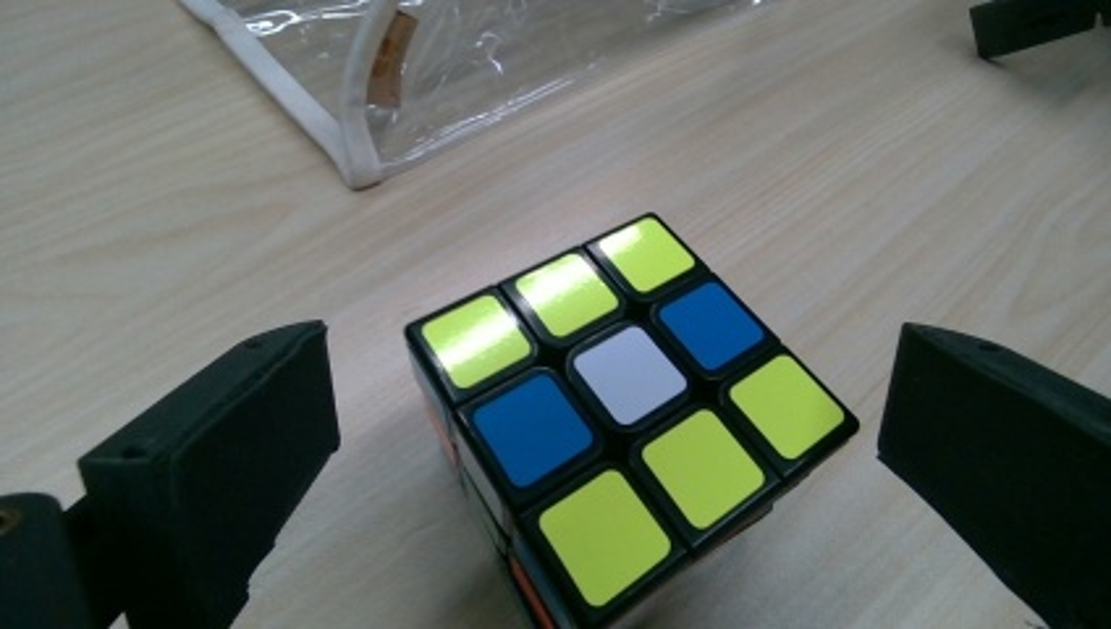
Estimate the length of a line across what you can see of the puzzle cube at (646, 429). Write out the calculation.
Physical span: about 5.7 cm
Opposite edges: (558, 255), (708, 549)
Span in the image = sqrt((708 - 558)^2 + (549 - 255)^2) = 330 px
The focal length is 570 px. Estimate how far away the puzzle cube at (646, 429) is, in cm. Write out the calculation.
Distance from the camera = focal length * physical span / span in the image = 570 * 5.7 / 330 = 9.8 cm
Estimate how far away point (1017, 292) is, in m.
0.19
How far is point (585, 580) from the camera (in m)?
0.08
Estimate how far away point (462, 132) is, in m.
0.21
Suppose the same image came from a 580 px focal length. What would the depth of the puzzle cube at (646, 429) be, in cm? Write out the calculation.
Distance from the camera = focal length * physical span / span in the image = 580 * 5.7 / 330 = 10.0 cm
